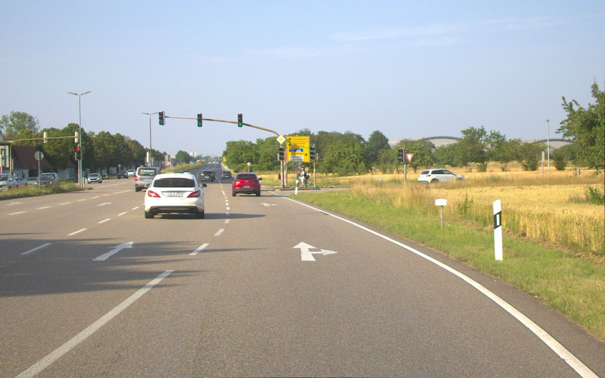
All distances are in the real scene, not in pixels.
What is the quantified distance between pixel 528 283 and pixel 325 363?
21.4 feet

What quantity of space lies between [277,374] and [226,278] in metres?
7.05

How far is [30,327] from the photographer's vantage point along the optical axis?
34.4 feet

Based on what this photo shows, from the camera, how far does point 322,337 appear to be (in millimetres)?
9932

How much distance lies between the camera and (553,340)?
9.93 m

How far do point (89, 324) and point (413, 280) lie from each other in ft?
18.8

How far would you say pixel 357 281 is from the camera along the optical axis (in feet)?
49.3

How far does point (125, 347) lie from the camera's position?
9244 millimetres

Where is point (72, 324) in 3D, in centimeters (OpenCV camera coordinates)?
(-223, 136, 1058)

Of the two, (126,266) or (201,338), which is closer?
(201,338)

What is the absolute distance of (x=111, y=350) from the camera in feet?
30.2

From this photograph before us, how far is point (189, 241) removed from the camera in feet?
75.3

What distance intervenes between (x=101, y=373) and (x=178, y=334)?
2.01 m

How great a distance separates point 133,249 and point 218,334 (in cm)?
1088

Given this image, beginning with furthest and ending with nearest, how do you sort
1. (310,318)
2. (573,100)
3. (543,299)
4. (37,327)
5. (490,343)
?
1. (573,100)
2. (543,299)
3. (310,318)
4. (37,327)
5. (490,343)

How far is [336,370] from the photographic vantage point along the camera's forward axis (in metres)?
8.35

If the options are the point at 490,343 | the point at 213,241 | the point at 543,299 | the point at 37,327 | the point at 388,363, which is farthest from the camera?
the point at 213,241

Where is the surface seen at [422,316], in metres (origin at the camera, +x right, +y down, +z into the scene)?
(1.28, 1.37, 11.33)

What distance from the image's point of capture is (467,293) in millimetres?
13636

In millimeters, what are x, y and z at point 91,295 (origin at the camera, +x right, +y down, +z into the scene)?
(-2527, 1331, 13073)

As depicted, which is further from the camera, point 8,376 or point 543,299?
point 543,299

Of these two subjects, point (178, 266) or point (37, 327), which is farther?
point (178, 266)

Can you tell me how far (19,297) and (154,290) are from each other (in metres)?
1.71
